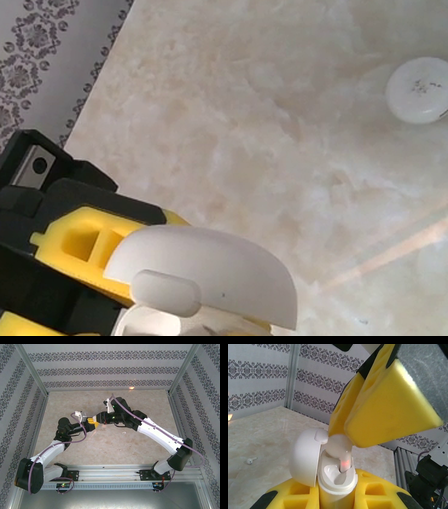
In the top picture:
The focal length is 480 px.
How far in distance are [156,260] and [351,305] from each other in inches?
11.55

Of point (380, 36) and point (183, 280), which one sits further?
point (380, 36)

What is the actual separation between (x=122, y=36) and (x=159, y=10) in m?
0.07

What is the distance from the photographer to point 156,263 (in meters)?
0.10

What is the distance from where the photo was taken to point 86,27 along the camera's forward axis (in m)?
0.66

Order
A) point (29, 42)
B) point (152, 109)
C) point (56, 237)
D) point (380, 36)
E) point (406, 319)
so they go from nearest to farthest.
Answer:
point (56, 237)
point (406, 319)
point (380, 36)
point (152, 109)
point (29, 42)

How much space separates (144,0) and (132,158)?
0.716 feet

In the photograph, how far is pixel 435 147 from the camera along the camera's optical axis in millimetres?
364

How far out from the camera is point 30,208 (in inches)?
5.46

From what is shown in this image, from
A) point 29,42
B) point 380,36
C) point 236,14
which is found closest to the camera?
point 380,36

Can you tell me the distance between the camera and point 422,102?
0.36 meters

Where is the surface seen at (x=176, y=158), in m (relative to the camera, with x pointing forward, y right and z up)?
(0.502, -0.051, 0.009)

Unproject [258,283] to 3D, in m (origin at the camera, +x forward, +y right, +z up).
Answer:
(0.107, 0.008, -0.026)

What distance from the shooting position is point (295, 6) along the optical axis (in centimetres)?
47.1

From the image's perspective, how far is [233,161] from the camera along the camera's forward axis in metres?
0.46

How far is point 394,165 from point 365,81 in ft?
0.25

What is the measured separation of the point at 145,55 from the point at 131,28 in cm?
5.8

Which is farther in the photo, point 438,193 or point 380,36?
point 380,36

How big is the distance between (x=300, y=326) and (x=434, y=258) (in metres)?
0.11

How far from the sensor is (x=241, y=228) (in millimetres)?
434

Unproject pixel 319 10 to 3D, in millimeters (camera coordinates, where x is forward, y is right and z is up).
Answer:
(454, 86, 145)

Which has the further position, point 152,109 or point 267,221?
point 152,109

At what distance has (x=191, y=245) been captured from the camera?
10.6cm
